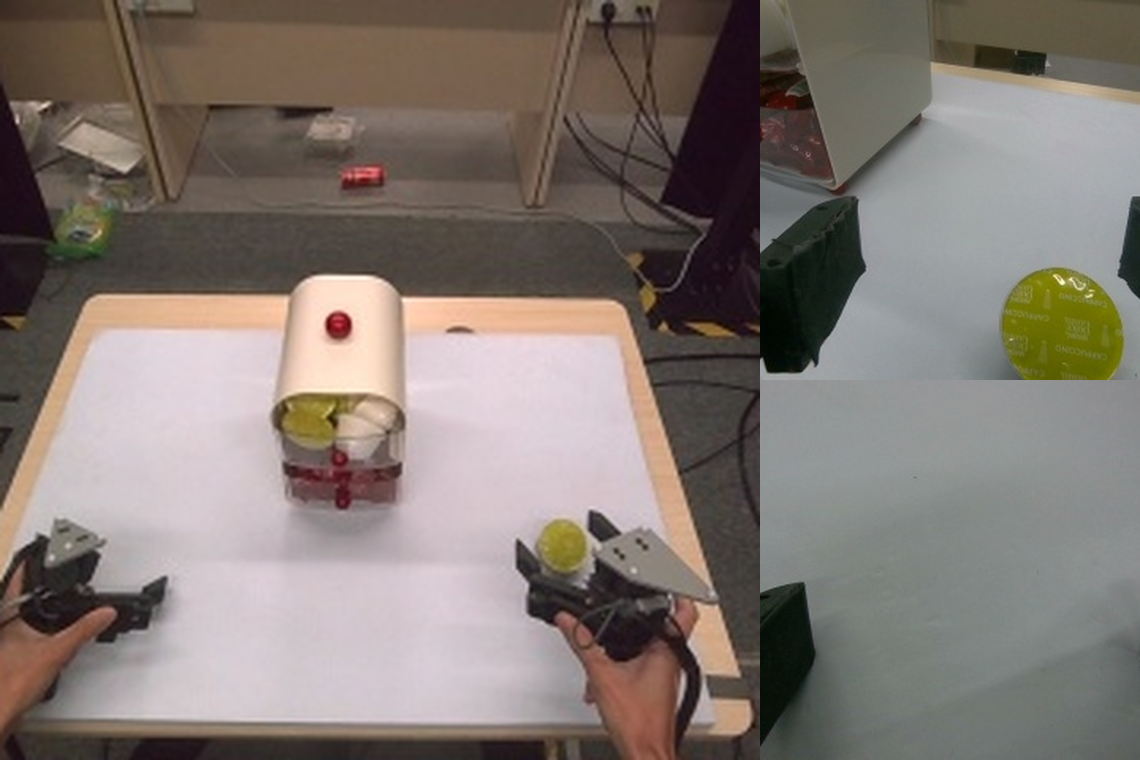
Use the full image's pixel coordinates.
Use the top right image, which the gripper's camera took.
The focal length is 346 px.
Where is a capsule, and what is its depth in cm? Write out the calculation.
Position in the image: (1063, 325)
Endpoints: (1000, 323), (1122, 323)
Apparent span = 1122 − 1000 = 122 px
True span ≈ 5.3 cm
Distance = focal length × true span / apparent span = 346 × 5.3 / 122 = 15.0 cm
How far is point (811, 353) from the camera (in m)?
0.069
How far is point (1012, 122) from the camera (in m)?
0.363
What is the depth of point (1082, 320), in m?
0.150
